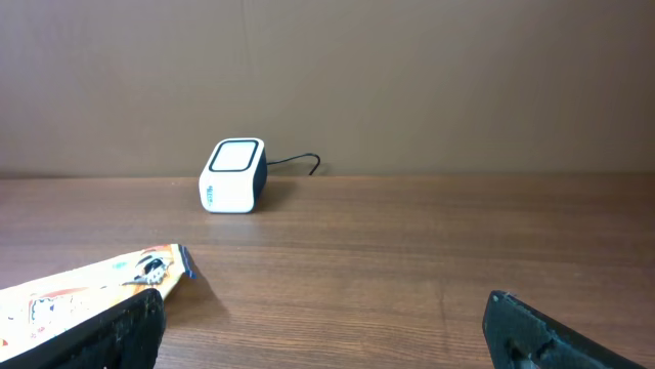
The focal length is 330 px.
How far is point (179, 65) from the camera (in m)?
0.601
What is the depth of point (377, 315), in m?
0.324
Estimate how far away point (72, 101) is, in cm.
66.0
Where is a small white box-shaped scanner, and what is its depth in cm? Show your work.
Pixel: (232, 177)
Endpoints: (201, 175), (266, 175)
Apparent size = 266 − 201 = 65 px
Actual size ≈ 10.3 cm
Depth = focal length × actual size / apparent size = 330 × 10.3 / 65 = 52.3 cm
